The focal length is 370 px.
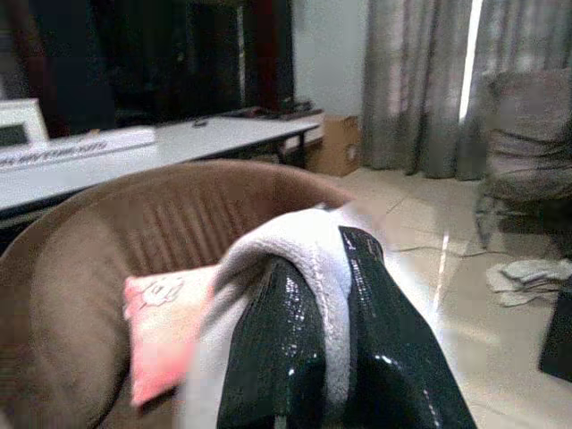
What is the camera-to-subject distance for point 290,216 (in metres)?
0.086

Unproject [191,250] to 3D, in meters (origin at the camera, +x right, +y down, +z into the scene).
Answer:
(-0.238, 0.092, 0.907)

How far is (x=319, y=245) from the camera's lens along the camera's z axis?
0.073 metres

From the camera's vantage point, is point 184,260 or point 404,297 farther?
point 184,260

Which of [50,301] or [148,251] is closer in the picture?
[50,301]

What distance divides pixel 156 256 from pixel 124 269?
0.249 ft

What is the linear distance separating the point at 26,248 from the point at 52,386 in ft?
0.905

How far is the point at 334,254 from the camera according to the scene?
73 millimetres

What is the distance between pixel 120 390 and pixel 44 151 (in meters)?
0.844

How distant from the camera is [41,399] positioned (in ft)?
1.847

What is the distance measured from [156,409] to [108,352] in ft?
0.489

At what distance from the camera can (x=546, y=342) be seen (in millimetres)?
1114

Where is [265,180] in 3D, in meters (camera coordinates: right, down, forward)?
(-0.060, -0.089, 0.992)

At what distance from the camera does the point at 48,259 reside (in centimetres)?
69.5

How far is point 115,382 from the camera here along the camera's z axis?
2.302 ft

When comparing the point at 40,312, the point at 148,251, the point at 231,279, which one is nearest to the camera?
the point at 231,279

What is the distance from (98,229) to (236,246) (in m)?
0.823

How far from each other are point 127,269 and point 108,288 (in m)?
0.065

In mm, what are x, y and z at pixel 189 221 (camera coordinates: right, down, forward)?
(-245, 19, 916)

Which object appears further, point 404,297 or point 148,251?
point 148,251

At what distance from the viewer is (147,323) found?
703 millimetres

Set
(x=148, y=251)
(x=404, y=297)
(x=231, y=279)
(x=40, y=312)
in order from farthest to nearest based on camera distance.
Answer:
(x=148, y=251)
(x=40, y=312)
(x=231, y=279)
(x=404, y=297)

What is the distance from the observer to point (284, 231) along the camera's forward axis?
0.077 m
